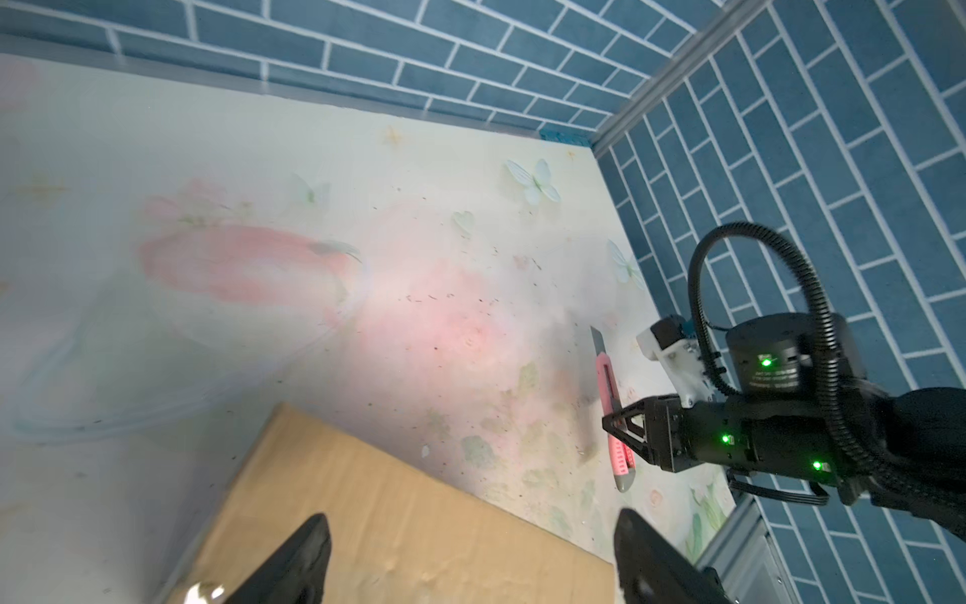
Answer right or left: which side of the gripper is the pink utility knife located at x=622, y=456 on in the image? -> right
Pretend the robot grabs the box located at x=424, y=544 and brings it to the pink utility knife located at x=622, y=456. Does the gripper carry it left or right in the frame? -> right
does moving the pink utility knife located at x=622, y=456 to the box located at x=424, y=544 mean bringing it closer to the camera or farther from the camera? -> closer
